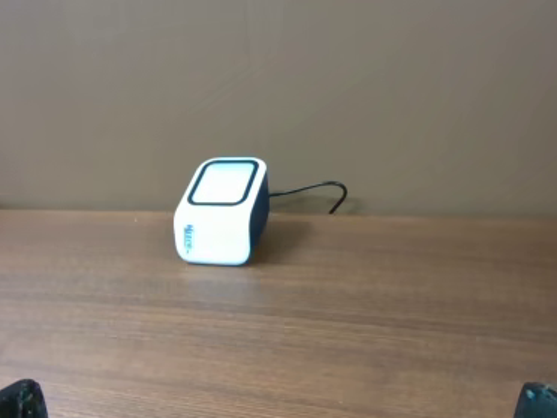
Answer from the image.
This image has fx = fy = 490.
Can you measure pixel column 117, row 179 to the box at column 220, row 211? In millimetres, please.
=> It's about 264 mm.
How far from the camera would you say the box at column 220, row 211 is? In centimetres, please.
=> Depth: 52.6 cm.
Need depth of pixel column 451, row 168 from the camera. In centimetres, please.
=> Estimated at 58.6 cm.
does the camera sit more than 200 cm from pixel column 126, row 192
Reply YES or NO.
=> NO
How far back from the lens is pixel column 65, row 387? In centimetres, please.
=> Approximately 37.7 cm.
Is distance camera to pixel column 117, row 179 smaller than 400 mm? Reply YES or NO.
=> NO
